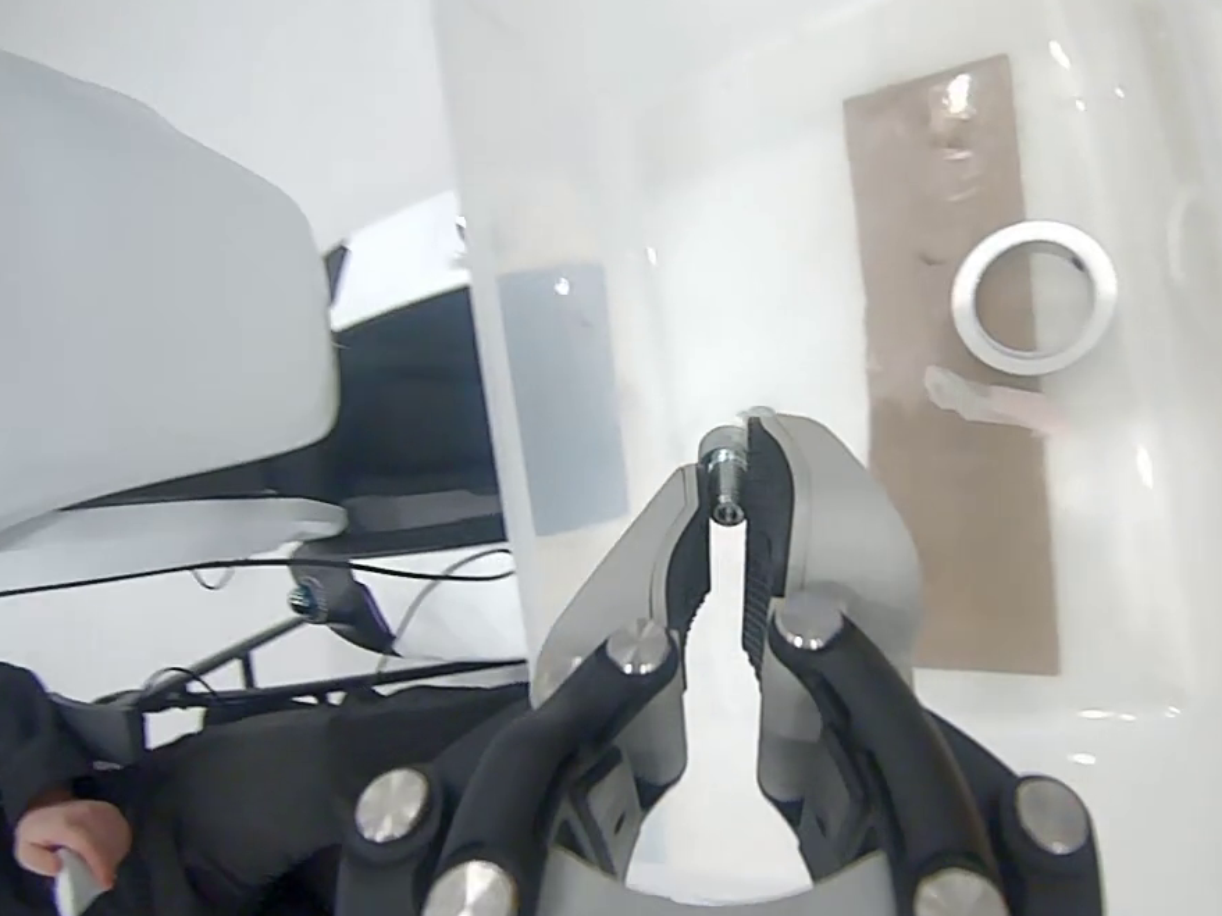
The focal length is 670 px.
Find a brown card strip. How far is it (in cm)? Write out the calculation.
Location: (964, 542)
Edges: (924, 78), (976, 670)
Size in pixels = √((976 − 924)² + (670 − 78)²) = 594 px
Actual size ≈ 21.4 cm
Depth = focal length × actual size ÷ size in pixels = 670 × 21.4 ÷ 594 = 24.1 cm
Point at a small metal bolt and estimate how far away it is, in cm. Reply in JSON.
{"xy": [723, 485], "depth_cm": 12.3}
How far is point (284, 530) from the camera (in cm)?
40.5
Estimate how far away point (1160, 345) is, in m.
0.212
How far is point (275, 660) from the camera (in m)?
1.147
